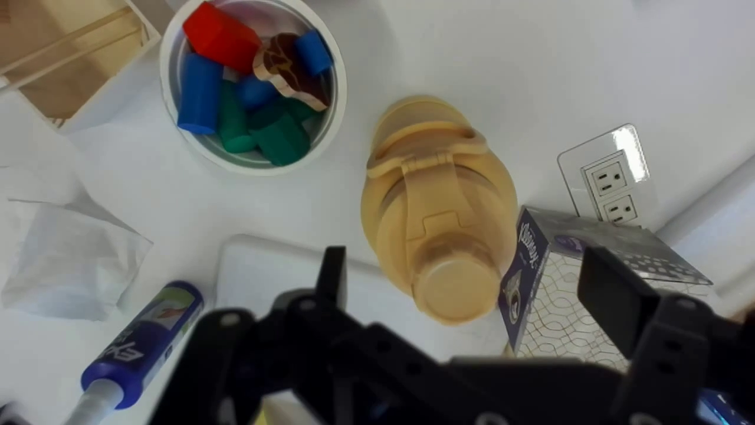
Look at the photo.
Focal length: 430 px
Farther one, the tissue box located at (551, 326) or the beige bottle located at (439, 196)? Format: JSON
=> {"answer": "tissue box"}
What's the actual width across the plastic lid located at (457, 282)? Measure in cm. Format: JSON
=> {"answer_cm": 3.3}
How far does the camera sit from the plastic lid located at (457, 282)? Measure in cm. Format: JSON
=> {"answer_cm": 17.2}
